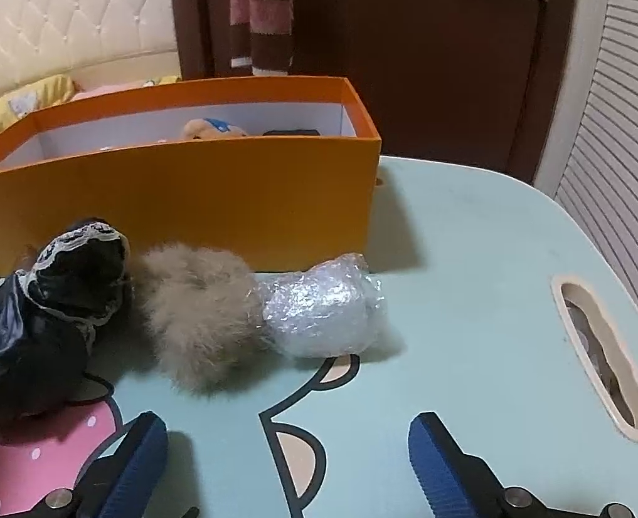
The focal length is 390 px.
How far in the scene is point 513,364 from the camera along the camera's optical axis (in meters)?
0.150

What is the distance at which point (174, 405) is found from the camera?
122 mm

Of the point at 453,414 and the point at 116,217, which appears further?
the point at 116,217

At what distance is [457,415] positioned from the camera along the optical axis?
127 mm

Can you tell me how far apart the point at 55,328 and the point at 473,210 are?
0.254 meters

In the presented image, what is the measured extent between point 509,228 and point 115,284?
0.238 metres

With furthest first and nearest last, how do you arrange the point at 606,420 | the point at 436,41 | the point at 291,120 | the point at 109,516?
1. the point at 436,41
2. the point at 291,120
3. the point at 606,420
4. the point at 109,516

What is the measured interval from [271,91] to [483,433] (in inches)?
9.07

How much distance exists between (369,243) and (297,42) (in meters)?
0.661

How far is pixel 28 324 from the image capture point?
3.90 inches

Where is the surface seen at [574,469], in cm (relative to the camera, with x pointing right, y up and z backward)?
(10.3, -7.6, -10.8)

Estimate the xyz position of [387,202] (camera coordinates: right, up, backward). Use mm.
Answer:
(46, 39, -253)

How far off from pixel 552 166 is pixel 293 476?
0.865 metres

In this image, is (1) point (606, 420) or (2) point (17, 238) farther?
(2) point (17, 238)

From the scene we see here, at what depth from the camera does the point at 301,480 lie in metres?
0.105

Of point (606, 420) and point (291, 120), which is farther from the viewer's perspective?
point (291, 120)

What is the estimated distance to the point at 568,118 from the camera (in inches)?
25.51

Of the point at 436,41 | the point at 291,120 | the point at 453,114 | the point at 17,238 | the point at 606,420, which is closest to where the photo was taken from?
the point at 606,420

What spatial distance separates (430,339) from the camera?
0.157 metres

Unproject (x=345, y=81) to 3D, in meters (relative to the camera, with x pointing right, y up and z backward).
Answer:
(0.019, 0.116, -0.230)

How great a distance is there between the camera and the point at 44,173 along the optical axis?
0.132m

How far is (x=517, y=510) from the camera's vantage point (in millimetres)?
61

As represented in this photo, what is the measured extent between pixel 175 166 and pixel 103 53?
88.5cm
